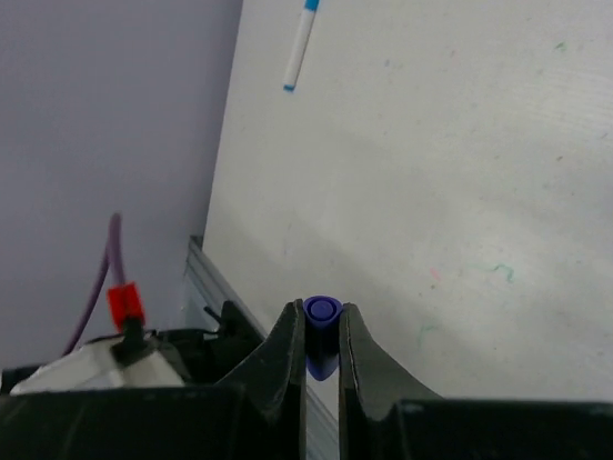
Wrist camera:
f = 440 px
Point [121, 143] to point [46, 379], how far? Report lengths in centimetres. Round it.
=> 56 cm
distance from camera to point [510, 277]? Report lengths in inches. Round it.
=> 11 in
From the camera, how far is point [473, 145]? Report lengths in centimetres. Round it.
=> 31 cm
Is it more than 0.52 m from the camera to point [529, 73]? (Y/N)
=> N
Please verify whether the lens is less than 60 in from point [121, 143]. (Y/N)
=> Y
